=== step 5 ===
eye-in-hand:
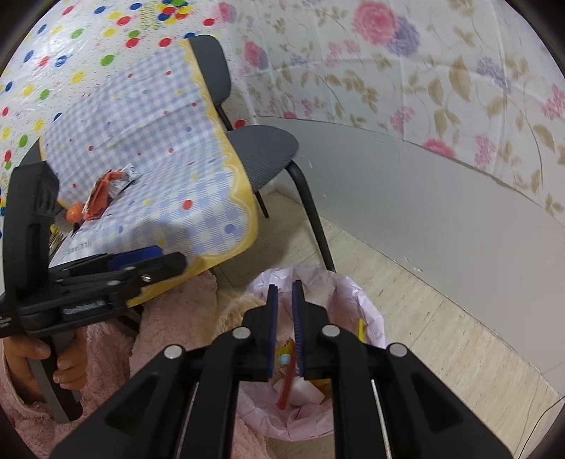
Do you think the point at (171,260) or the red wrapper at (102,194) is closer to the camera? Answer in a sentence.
The point at (171,260) is in front.
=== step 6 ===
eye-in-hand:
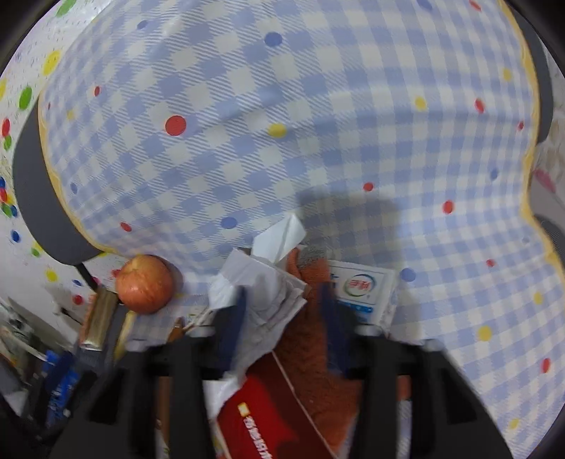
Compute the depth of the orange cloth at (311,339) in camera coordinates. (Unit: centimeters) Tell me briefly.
11.0 cm or so.
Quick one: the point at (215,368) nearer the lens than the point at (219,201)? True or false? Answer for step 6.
True
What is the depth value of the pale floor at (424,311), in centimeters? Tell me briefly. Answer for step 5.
51.4 cm.
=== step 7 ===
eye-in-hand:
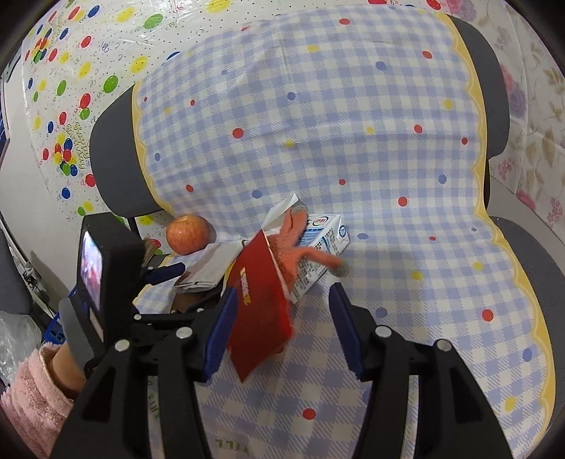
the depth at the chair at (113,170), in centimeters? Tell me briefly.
34.1 cm from the camera.
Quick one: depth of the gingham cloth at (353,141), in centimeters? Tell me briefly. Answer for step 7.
Looks like 26.0 cm.
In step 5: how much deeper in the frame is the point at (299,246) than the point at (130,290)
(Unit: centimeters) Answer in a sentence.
The point at (299,246) sits 70.3 cm further back.
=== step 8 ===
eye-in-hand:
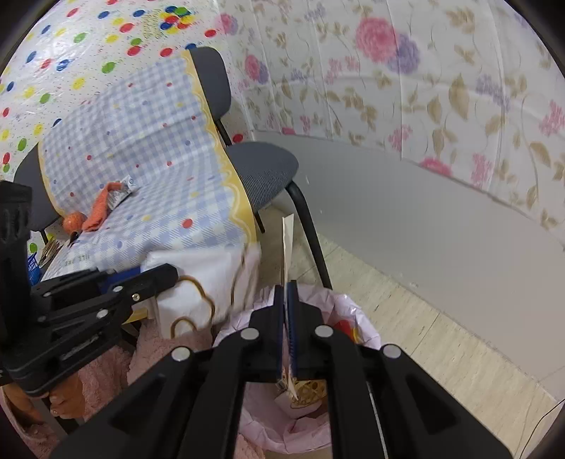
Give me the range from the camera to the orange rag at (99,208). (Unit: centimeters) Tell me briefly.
33.2 cm.
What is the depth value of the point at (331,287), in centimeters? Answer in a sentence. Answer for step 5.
It's roughly 34.6 cm from the lens.
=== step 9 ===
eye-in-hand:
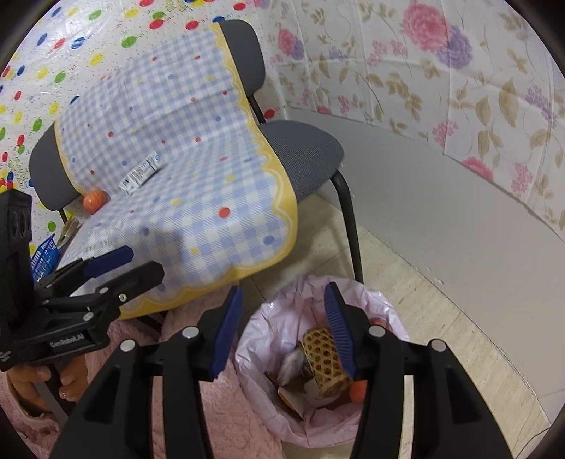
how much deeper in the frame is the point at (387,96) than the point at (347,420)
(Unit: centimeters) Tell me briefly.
15.0 cm.
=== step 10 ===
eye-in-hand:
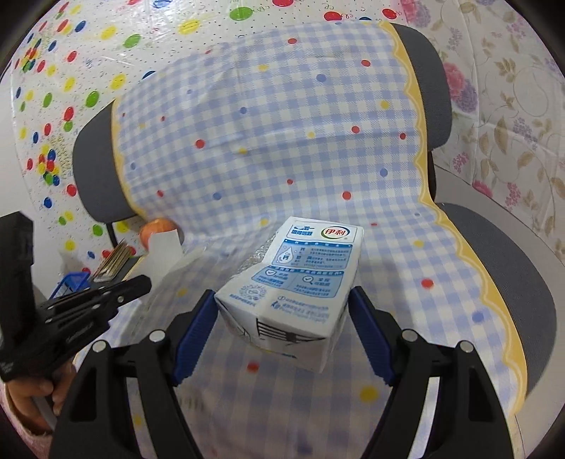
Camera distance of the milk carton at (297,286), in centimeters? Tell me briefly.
11.5 cm.
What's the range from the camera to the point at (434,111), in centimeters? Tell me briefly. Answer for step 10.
Depth: 25.2 cm.
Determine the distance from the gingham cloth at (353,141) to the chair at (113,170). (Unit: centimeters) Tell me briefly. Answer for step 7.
Close to 45.9 cm.
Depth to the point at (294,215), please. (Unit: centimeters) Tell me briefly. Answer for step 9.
Maybe 28.0 cm.
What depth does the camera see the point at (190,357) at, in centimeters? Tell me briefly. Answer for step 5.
6.6 cm, roughly.
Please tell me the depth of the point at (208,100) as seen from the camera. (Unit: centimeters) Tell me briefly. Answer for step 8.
Looks like 48.8 cm.
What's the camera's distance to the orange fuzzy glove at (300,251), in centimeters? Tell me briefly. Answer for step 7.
Roughly 18.7 cm.
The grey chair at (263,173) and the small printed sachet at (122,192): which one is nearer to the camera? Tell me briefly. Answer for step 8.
Should be the grey chair.
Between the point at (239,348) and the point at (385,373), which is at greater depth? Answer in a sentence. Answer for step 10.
The point at (239,348) is the more distant one.
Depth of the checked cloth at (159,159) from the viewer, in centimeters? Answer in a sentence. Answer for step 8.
The checked cloth at (159,159) sits about 51.4 cm away.
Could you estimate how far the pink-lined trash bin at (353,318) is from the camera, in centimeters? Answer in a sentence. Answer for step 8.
It's roughly 31.4 cm from the lens.
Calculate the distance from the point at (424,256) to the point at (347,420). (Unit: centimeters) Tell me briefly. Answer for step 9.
Best guess: 51.1 cm.
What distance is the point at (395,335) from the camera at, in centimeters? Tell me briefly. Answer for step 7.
About 7.0 cm from the camera.
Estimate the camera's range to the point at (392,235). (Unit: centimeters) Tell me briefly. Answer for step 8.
56.2 cm from the camera.
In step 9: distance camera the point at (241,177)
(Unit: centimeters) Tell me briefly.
Depth: 29.6 cm.
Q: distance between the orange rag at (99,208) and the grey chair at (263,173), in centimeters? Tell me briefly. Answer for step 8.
Looks like 35.5 cm.
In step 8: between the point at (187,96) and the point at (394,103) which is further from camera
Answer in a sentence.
The farther one is the point at (187,96).
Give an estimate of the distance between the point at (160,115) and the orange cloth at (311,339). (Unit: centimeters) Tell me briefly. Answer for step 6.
Straight line: 17.5 cm.
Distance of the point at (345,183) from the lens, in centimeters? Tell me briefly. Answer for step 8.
Maybe 61.2 cm.
